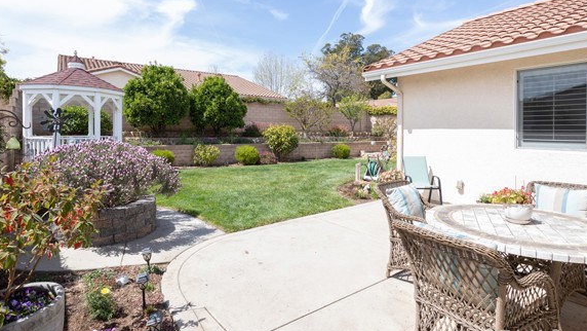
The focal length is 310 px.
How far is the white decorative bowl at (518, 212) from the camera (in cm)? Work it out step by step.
Edges: (504, 213), (532, 213)
True size ≈ 27.0 cm
Apparent size = 532 - 504 = 28 px
Distance = focal length · true size / apparent size = 310 · 27.0 / 28 = 298.9 cm
